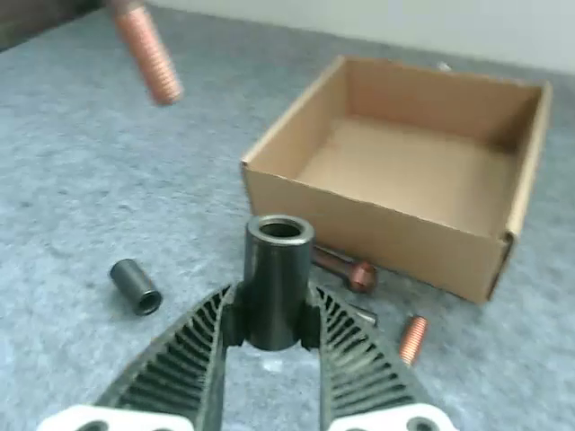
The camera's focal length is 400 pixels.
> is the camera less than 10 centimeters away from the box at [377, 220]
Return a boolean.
false
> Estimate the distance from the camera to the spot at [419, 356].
Its depth is about 20.3 centimeters.
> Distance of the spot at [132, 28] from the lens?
It's about 11.5 centimeters away.
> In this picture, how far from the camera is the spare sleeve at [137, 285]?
The spare sleeve at [137, 285] sits about 23.1 centimeters away.
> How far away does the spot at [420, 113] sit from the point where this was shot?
It's roughly 32.7 centimeters from the lens.
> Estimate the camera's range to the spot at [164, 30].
Maybe 55.0 centimeters.
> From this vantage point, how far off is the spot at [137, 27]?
The camera is 11.5 centimeters from the spot at [137, 27].
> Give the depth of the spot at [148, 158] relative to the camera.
I'd say 34.6 centimeters.
